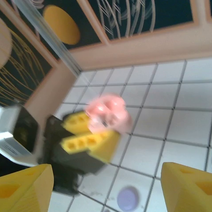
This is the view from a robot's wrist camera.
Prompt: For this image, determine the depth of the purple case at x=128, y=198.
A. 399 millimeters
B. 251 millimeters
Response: A

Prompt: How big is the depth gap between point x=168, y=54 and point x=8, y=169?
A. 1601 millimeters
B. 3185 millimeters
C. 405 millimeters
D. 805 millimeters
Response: C

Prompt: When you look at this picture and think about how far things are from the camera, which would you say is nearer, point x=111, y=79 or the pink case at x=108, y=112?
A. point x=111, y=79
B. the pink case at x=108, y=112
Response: B

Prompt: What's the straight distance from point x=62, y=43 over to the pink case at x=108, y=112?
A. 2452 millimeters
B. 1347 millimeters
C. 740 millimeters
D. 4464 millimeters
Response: C

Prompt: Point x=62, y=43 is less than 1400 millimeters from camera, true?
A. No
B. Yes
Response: B

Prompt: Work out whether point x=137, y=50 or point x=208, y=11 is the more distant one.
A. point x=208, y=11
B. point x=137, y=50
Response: B

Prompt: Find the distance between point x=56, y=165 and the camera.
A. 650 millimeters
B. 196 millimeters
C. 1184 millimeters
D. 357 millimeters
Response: B

